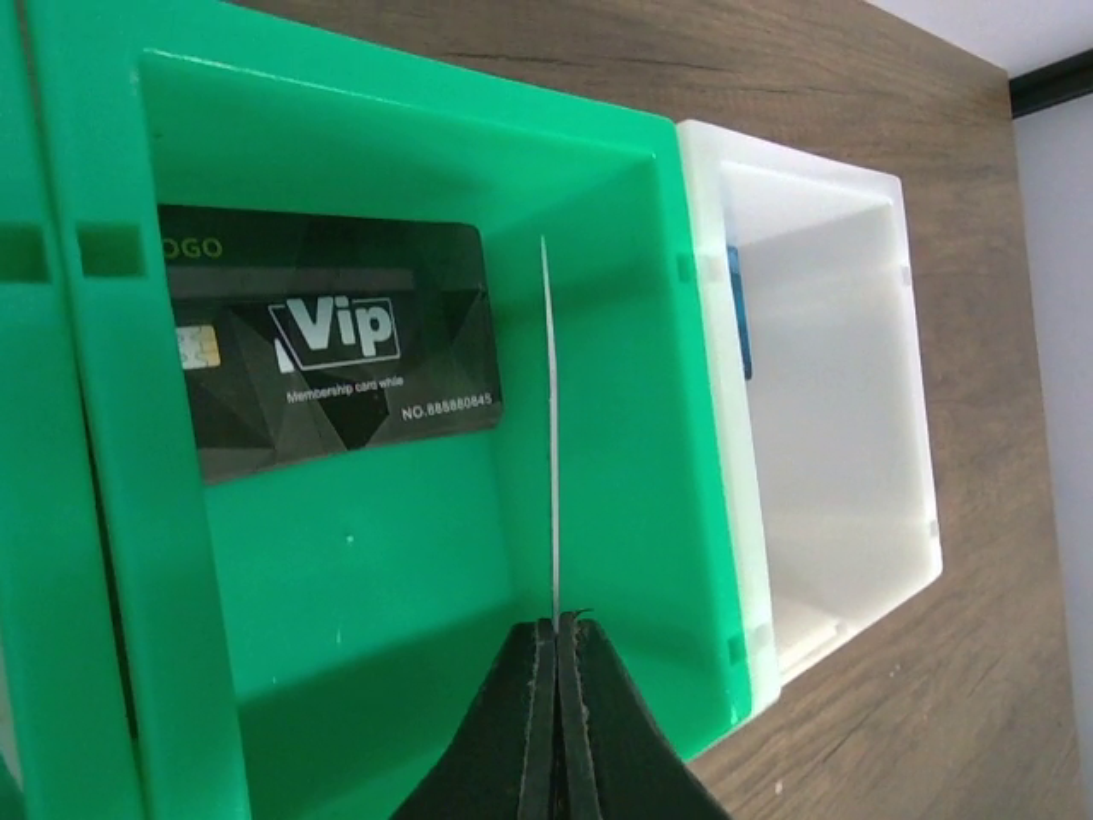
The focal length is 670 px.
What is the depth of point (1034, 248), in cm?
62.1
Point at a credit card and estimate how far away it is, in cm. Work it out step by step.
Position in the image: (335, 333)
Edges: (317, 216), (353, 449)
Size in the image = sqrt((353 - 317)**2 + (449 - 216)**2) = 236 px
Real size ~ 5.5 cm
Distance = focal length * real size / size in the image = 670 * 5.5 / 236 = 15.6 cm
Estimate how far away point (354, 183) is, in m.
0.140
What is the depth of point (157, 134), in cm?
10.4
